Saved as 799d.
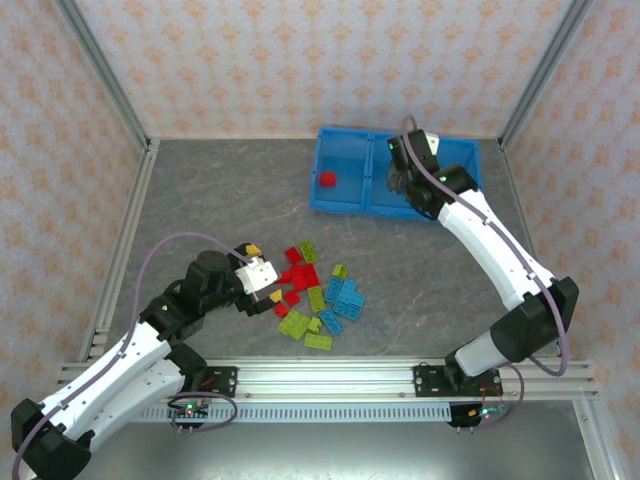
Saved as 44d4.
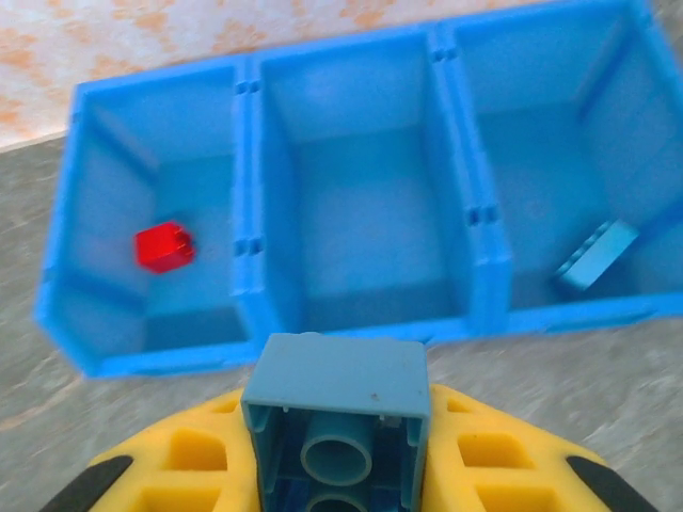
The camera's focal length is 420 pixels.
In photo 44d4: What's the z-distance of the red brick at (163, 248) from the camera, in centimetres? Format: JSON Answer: {"answer_cm": 37.3}
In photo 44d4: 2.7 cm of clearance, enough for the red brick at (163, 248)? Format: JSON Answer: {"answer": false}
